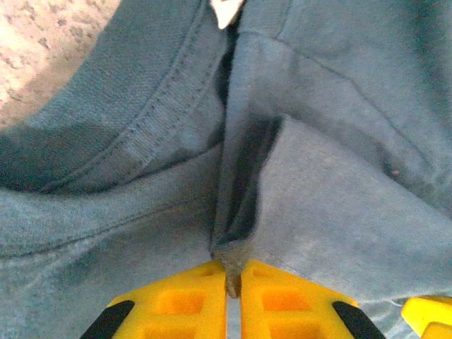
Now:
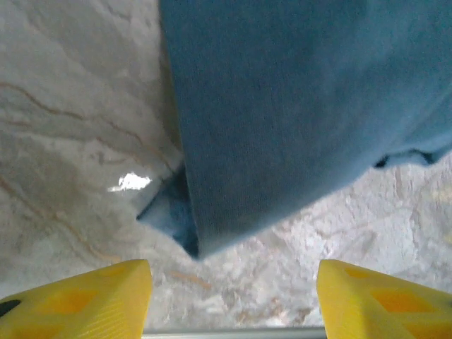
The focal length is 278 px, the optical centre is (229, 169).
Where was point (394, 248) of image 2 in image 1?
out of view
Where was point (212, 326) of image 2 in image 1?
out of view
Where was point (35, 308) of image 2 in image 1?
on the gripper
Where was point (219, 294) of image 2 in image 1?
out of view
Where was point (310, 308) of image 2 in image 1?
out of view
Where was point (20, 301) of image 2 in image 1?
on the gripper
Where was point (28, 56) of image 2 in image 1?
out of view
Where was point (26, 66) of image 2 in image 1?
out of view
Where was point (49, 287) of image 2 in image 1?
on the gripper
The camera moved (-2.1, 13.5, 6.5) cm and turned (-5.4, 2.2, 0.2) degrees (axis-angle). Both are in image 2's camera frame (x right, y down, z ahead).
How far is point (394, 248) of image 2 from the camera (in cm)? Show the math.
Match in image 1: out of view, so can't triangulate
Estimated depth: about 21.3 cm
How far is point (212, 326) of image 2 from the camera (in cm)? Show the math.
Match in image 1: out of view, so can't triangulate
Estimated depth: about 15.1 cm
